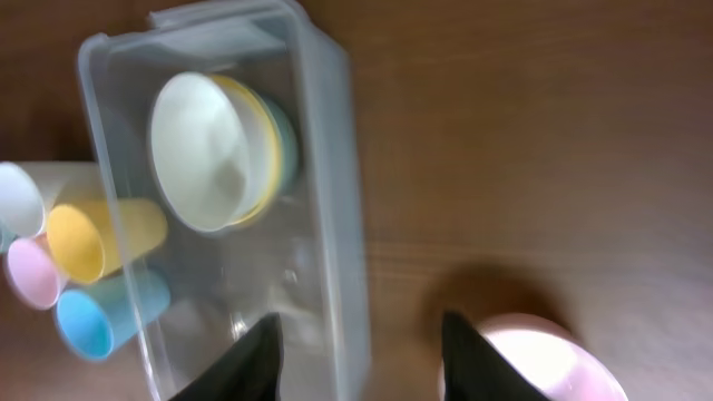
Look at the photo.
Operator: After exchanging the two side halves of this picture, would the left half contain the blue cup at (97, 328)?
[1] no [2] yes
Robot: [1]
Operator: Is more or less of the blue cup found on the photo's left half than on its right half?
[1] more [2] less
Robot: [1]
